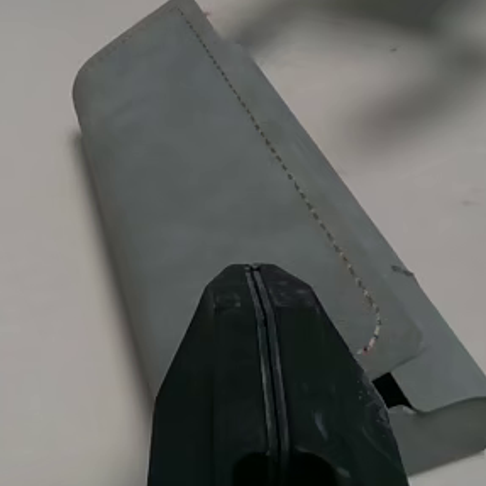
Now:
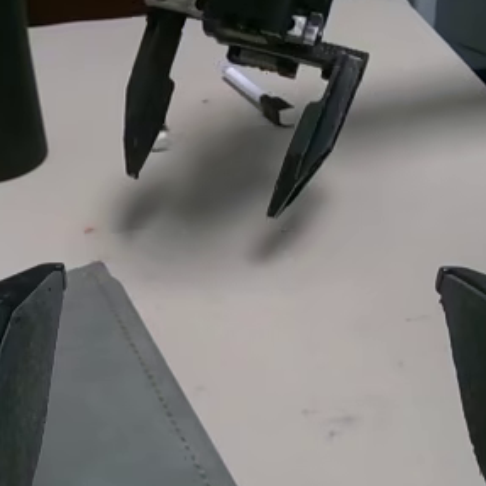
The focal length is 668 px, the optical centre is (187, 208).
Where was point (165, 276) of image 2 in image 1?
[293, 62]
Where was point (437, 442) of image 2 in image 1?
out of view
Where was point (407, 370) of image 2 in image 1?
out of view
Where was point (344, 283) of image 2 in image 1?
out of view
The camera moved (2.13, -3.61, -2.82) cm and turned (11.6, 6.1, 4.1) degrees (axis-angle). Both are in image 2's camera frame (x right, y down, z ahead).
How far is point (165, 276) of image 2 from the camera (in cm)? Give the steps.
Same point in image 1: (293, 62)
Lens distortion: small
Corrected for the turn = (293, 62) rotated by (-11.6, -6.1, -4.1) degrees = (214, 196)
Parallax in y = 196 − 276 = -80 px
Pixels from centre = 196 − 208 = -12 px
Depth = (focal length × move down − pixels from centre × move ahead) / parallax = (668 × (-3.61) − (-12) × (-2.82)) / (-80) = (-2411.48 − 33.84) / (-80) = -2445.32 / (-80) = 30.6 cm
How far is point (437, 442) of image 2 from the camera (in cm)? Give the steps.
Same point in image 1: out of view, so can't triangulate
Depth ≈ 20.9 cm
